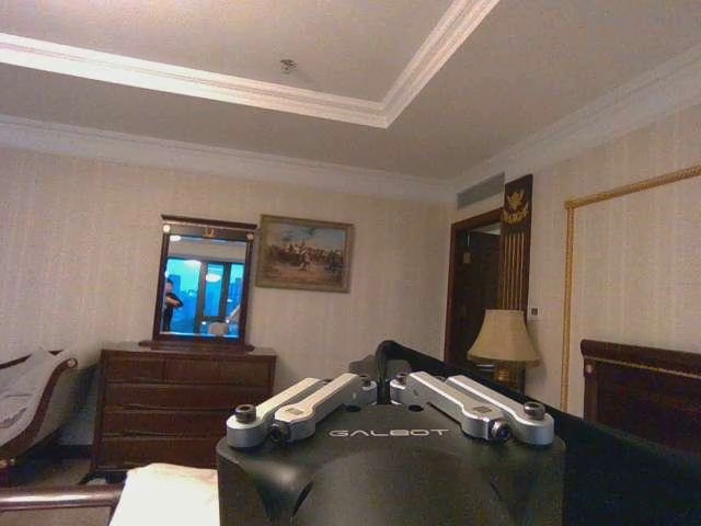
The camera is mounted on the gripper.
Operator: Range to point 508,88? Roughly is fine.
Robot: 228 centimetres
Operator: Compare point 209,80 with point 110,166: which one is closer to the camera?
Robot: point 209,80
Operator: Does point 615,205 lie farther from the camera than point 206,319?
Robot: nope
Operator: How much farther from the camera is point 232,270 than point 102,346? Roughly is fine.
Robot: 58 centimetres
